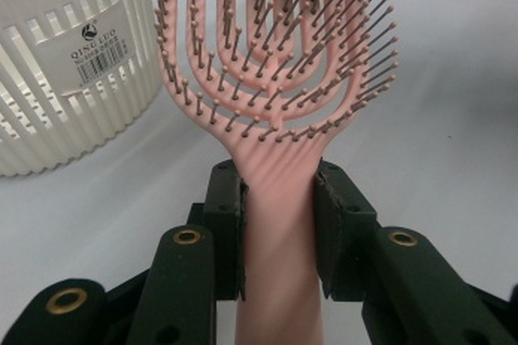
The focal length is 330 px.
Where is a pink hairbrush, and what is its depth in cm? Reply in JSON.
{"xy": [311, 63], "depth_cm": 9.3}
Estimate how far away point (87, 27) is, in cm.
14.8
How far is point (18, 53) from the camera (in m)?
0.132
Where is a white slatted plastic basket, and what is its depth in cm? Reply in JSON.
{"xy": [14, 124], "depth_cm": 15.3}
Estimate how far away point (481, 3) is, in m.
0.323
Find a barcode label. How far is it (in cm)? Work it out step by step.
Position in the image: (108, 57)
Edges: (80, 77), (122, 48)
Size in the image = √((122 - 80)² + (77 - 48)²) = 51 px
Actual size ≈ 2.7 cm
Depth = focal length · actual size / size in the image = 330 · 2.7 / 51 = 17.5 cm
